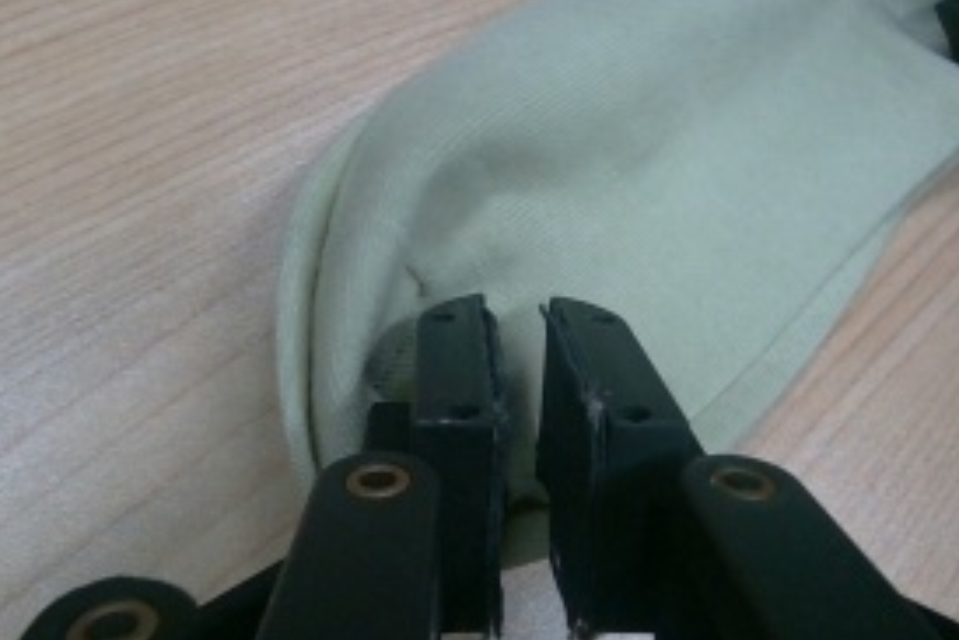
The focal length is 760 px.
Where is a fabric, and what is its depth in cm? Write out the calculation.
Pixel: (659, 155)
Edge pixels: (463, 47), (781, 387)
Span in pixels = √((781 − 463)² + (387 − 47)²) = 466 px
Actual span ≈ 6.9 cm
Depth = focal length × actual span / span in pixels = 760 × 6.9 / 466 = 11.3 cm
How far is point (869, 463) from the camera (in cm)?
12.6
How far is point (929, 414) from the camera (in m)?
0.13
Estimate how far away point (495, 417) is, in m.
0.07
